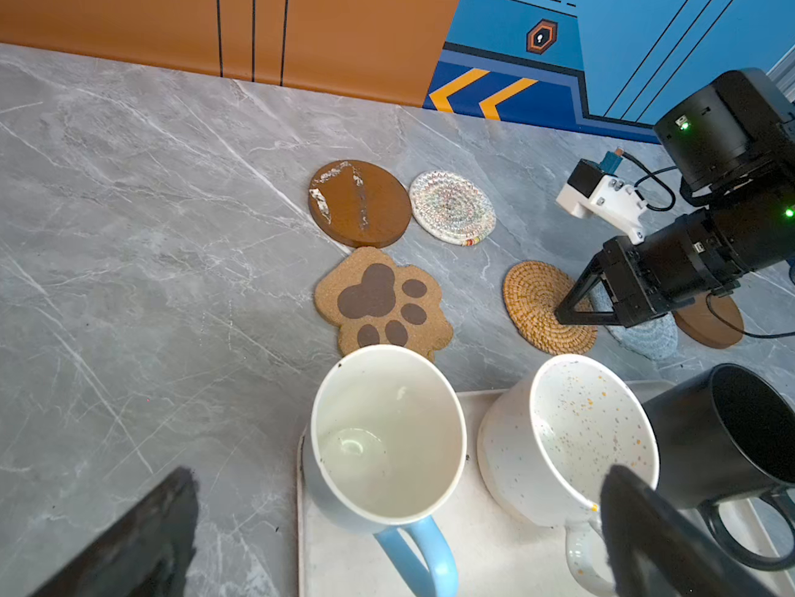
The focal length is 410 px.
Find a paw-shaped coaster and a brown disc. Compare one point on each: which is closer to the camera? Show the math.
Paw-shaped coaster: at (376, 297), depth ≈ 37.4 cm
Brown disc: at (360, 205), depth ≈ 42.7 cm
Comparison: 37.4 < 42.7
Answer: paw-shaped coaster
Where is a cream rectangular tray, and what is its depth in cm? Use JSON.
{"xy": [520, 591], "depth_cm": 28.1}
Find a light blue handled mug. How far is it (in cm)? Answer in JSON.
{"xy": [385, 435], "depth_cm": 29.7}
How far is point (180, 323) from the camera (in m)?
0.32
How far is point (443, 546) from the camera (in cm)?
20.0
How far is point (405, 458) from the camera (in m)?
0.28
